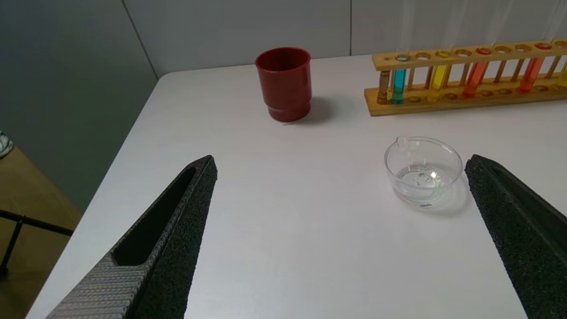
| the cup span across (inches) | 2.9 |
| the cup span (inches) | 4.6 |
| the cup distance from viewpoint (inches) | 18.2 |
